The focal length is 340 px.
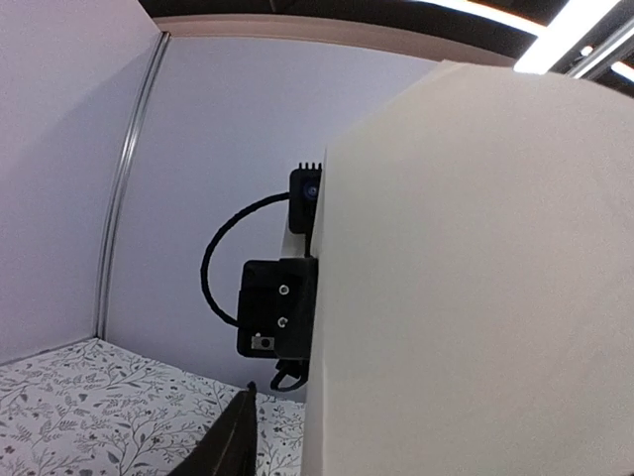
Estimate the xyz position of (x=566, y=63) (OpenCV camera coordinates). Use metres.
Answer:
(0.433, -0.291, 0.418)

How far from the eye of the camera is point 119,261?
0.849 meters

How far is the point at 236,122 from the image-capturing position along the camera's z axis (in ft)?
2.767

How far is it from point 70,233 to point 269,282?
29.12 inches

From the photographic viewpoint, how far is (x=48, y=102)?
1.741ft

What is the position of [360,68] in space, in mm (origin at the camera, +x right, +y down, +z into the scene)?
(122, -438, 825)

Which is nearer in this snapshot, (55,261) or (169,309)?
(55,261)

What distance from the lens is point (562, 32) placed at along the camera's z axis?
374 millimetres

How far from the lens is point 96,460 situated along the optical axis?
338 mm

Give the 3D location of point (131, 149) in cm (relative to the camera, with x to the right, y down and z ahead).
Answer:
(-52.6, -24.2, 85.5)

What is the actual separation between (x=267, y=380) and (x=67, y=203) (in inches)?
26.08

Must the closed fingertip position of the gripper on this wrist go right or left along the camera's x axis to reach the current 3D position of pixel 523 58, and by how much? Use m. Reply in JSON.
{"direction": "right", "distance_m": 0.404}

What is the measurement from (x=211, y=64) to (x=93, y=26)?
362mm

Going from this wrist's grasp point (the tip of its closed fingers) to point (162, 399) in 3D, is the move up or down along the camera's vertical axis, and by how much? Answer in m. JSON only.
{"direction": "down", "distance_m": 0.283}

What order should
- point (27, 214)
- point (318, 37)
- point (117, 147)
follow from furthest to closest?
point (318, 37), point (117, 147), point (27, 214)

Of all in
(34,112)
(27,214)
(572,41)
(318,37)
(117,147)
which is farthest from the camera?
(318,37)

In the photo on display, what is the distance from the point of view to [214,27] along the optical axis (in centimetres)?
227.1

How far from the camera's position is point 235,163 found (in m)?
0.836

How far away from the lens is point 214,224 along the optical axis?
32.71 inches

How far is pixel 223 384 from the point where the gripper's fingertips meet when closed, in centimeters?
73.5

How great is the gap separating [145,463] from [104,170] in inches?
28.72

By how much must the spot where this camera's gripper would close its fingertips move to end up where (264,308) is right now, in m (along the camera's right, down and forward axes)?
(-0.035, 0.000, 0.132)

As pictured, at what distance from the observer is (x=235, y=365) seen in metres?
0.803

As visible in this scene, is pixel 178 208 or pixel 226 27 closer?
pixel 178 208

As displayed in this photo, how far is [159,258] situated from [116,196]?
0.225 m

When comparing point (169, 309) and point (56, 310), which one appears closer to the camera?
point (56, 310)

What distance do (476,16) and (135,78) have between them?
80.62 inches
